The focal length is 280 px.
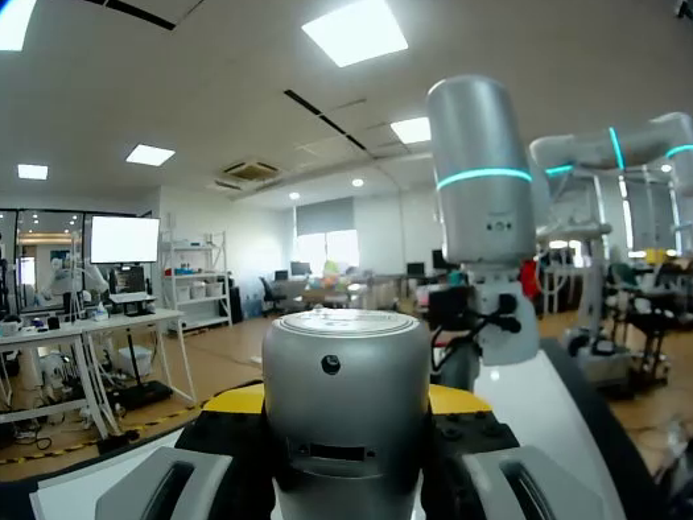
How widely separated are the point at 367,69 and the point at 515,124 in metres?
2.318

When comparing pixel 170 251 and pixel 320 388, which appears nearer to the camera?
pixel 320 388

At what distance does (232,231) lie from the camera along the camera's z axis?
539.8cm

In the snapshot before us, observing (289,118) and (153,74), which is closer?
(153,74)

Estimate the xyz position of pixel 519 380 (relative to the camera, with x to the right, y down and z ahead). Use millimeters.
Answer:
(346, 241, 445)

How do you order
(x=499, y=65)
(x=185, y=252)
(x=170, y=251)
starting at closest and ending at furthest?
(x=499, y=65) < (x=170, y=251) < (x=185, y=252)

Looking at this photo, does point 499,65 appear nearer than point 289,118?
Yes

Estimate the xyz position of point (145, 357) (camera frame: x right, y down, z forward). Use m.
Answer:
(-1.954, 0.923, 2.082)

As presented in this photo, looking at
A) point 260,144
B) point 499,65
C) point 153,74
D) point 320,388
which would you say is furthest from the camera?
point 260,144

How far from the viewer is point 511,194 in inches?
8.10

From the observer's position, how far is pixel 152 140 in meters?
2.555

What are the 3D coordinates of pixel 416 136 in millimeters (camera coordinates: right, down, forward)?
(889, -1591, 3270)

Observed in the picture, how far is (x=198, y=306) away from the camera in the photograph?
457.5 centimetres

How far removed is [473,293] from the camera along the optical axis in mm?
232

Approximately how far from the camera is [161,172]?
3.523m

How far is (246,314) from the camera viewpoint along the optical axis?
5.543 meters

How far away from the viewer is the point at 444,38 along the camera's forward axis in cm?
153.1

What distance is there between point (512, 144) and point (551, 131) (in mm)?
3901

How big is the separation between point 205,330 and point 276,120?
11.723ft

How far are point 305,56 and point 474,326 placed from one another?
2313 millimetres

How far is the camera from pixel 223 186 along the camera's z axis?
179.32 inches

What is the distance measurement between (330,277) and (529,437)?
2.226 meters

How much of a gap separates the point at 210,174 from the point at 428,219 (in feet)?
13.085
